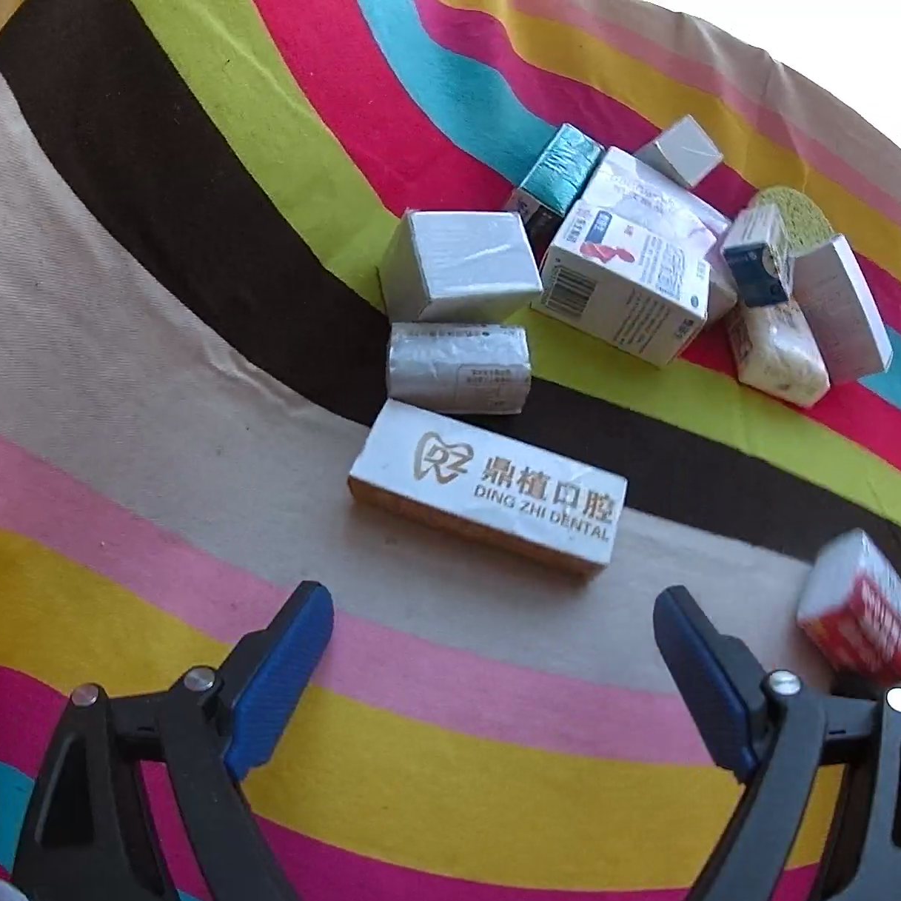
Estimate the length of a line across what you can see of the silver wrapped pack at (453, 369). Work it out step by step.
Actual size: about 4.5 cm
Edges: (386, 369), (531, 370)
Apparent size = sqrt((531 - 386)^2 + (370 - 369)^2) = 145 px
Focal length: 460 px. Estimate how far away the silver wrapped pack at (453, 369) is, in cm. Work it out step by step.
Depth = focal length * actual size / apparent size = 460 * 4.5 / 145 = 14.3 cm
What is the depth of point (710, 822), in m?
0.101
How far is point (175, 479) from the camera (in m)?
0.116
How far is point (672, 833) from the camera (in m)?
0.099
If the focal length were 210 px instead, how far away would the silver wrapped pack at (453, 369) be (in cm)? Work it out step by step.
Depth = focal length * actual size / apparent size = 210 * 4.5 / 145 = 6.5 cm
